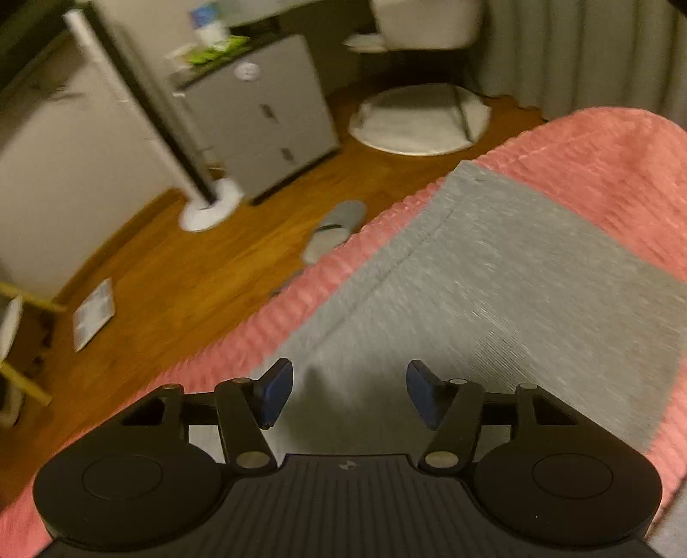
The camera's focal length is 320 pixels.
Tell me how far into the scene the spot at x=288, y=154 sits, measured from the camera.
A: 154.3 cm
B: 236.8 cm
C: 100.6 cm
C
I'd like the distance from the camera to the spot at x=559, y=372.
A: 7.3 cm
B: 14.3 cm
B
Please report the distance between the lens and the spot at x=149, y=235.
A: 128.6 cm
B: 69.7 cm
A
Under 130 cm from the camera, the spot at x=239, y=258?
A: Yes
B: No
A
Depth-wise, the spot at x=251, y=225 or the spot at x=618, y=252: which comes first?
A: the spot at x=251, y=225
B: the spot at x=618, y=252
B
I'd like to know the distance between the spot at x=251, y=225 and the spot at x=239, y=258.
A: 14.8 cm
B: 31.8 cm
A
